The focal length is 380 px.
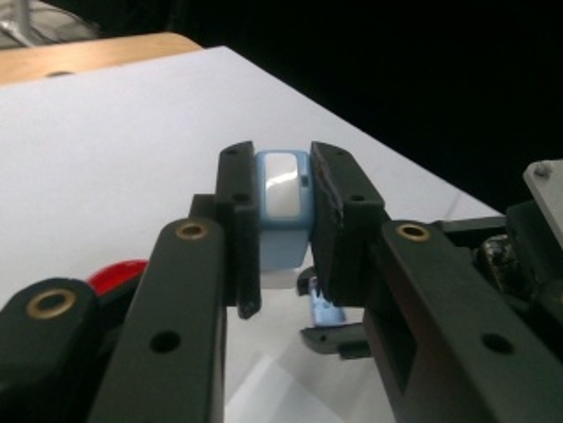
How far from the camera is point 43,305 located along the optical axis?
0.059 metres

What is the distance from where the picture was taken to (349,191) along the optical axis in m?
0.087

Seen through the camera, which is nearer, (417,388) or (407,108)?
(417,388)

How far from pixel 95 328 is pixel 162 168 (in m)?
0.277

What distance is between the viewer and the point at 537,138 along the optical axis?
708 millimetres

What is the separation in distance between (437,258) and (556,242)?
0.393 feet

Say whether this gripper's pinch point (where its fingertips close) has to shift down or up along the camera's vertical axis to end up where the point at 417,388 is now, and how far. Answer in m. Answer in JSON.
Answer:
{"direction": "down", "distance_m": 0.033}

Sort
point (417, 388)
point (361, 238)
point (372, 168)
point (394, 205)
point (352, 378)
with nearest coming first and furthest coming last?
point (417, 388) → point (361, 238) → point (352, 378) → point (394, 205) → point (372, 168)

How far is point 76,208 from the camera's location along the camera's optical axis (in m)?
0.260

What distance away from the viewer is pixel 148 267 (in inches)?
2.61

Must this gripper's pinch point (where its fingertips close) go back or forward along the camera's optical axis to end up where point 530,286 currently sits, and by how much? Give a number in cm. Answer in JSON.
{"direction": "forward", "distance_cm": 6.6}

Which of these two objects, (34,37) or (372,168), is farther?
(34,37)

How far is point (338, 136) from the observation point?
48.2cm

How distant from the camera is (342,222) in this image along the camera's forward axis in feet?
0.275

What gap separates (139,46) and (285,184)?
1.696 ft

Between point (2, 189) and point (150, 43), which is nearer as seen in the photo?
point (2, 189)

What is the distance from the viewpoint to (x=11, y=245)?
223 millimetres

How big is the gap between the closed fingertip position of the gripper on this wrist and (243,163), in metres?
0.013

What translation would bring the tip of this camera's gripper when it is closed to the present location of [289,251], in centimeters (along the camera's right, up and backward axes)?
(0.5, -1.6, -0.1)

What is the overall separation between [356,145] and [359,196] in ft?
1.340

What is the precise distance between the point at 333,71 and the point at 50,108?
63.4 centimetres

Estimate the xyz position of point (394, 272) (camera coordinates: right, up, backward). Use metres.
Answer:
(0.021, -0.011, -0.072)

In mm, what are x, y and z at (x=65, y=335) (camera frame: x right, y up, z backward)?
(-31, -18, -52)

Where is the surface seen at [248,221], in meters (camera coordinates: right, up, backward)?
(-0.007, -0.002, -0.084)

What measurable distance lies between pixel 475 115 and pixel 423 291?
2.563 feet

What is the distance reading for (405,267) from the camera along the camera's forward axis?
69mm

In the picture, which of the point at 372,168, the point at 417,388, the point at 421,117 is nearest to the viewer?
the point at 417,388
